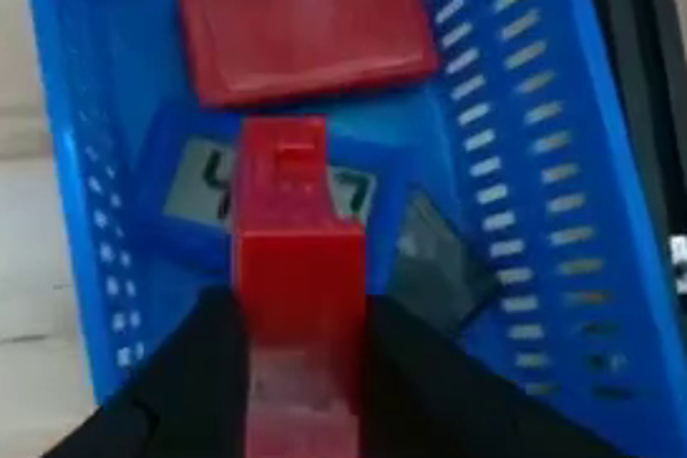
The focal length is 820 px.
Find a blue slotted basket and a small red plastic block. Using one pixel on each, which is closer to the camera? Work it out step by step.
Blue slotted basket: pixel (79, 109), depth ≈ 16.7 cm
Small red plastic block: pixel (290, 290), depth ≈ 9.3 cm
Depths: 9.3 < 16.7
Closer: small red plastic block
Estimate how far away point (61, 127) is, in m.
0.155
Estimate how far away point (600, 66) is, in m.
0.173
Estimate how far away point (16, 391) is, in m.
0.204
